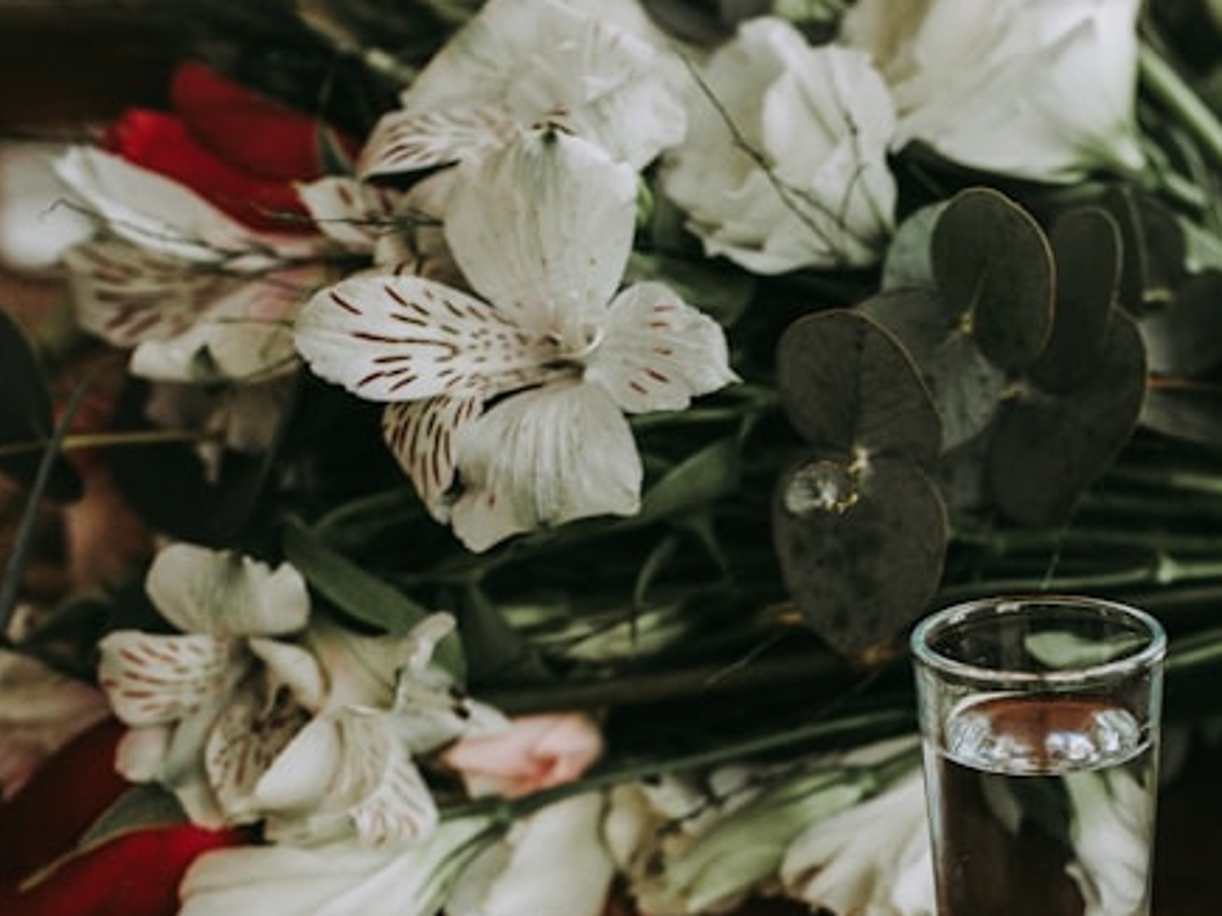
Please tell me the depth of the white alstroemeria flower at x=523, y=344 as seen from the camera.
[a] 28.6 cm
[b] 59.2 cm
[b] 59.2 cm
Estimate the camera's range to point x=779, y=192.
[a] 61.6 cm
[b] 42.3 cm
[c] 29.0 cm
[a] 61.6 cm
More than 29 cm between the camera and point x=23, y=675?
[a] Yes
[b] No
[a] Yes
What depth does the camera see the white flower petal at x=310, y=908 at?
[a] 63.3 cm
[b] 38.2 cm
[a] 63.3 cm
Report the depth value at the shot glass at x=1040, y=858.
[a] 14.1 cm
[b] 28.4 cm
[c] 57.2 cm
[c] 57.2 cm
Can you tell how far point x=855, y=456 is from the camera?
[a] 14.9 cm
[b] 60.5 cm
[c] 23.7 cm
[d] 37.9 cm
[b] 60.5 cm
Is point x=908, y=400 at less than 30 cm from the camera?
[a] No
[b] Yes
[a] No
